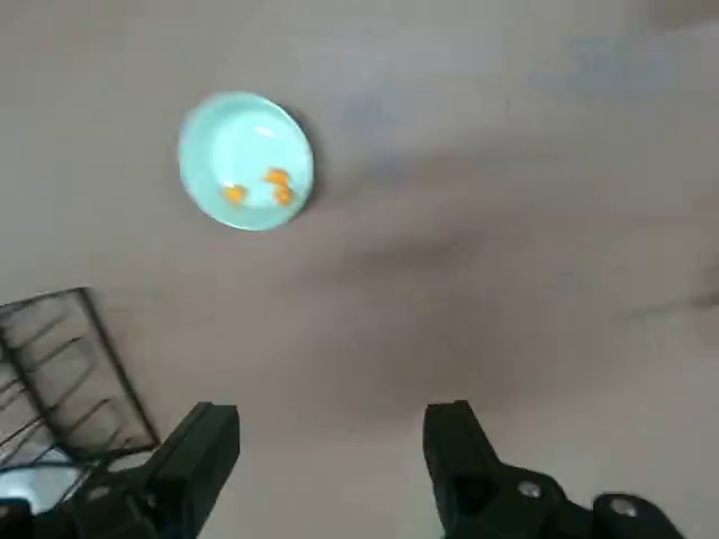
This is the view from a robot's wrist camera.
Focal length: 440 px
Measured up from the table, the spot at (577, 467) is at 0.000 m.
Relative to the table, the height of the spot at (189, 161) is 0.039 m.
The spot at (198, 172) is 0.030 m above the table.
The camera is 0.440 m above the table.
